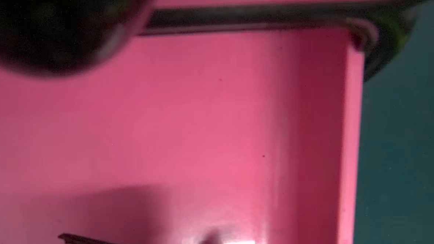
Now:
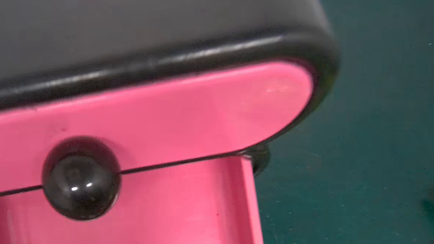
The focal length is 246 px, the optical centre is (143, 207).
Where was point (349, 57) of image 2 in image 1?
out of view
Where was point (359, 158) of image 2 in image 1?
[415, 110]
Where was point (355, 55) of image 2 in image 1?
out of view
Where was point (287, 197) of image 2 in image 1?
hidden
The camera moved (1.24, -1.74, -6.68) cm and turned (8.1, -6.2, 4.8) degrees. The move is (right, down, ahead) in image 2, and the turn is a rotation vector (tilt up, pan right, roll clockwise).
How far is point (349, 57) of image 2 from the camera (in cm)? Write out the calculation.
Match in image 1: out of view, so can't triangulate
Estimated depth ≈ 27.5 cm
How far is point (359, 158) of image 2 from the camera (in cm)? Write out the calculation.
Match in image 1: (415, 110)
Lens distortion: small, but non-square pixels can throw off triangulation
Estimated depth ≈ 24.3 cm
